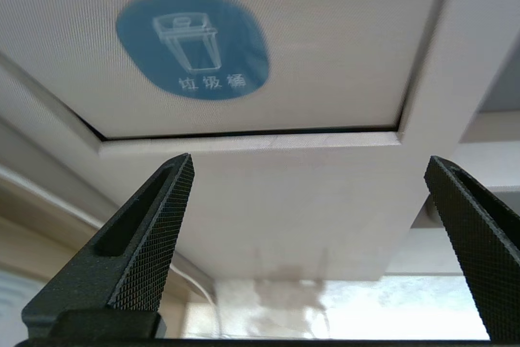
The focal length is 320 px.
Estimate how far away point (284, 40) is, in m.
0.194
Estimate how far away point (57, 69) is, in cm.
21.1
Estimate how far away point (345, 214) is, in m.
0.388
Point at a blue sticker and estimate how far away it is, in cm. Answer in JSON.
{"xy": [192, 40], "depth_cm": 19.3}
